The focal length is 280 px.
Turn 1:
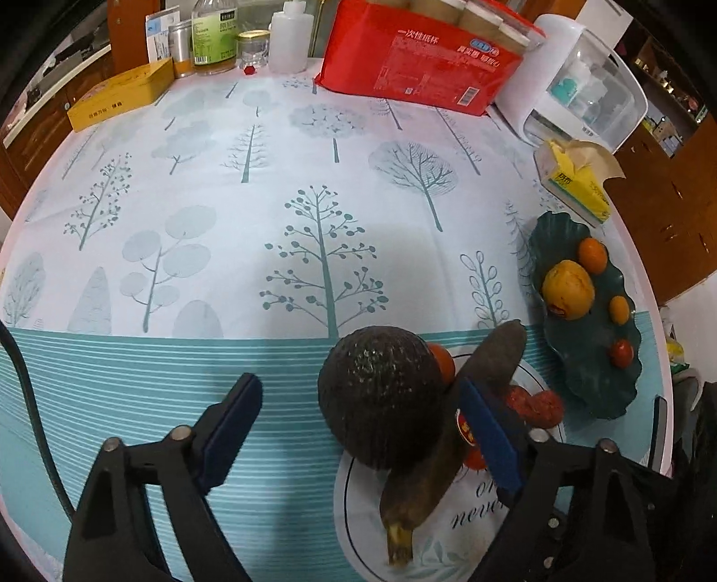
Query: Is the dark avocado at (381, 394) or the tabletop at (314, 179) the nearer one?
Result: dark avocado
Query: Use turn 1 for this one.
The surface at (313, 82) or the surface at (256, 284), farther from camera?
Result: surface at (313, 82)
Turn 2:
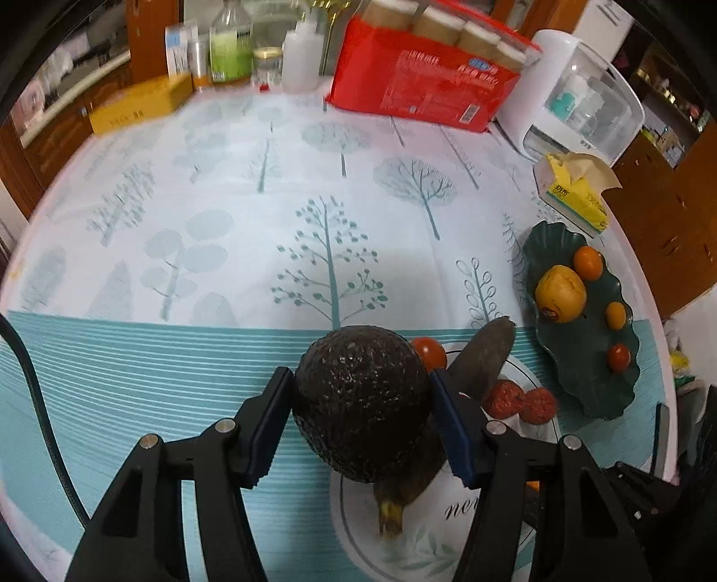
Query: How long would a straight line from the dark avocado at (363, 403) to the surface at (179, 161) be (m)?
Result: 0.312
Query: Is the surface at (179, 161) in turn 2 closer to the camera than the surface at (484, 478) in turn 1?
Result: No
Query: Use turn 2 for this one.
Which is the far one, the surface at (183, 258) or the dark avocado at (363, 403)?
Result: surface at (183, 258)
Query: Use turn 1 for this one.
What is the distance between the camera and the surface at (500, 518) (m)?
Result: 0.137
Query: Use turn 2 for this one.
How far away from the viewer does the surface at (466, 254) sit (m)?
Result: 0.240
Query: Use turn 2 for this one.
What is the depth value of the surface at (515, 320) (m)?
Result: 0.220
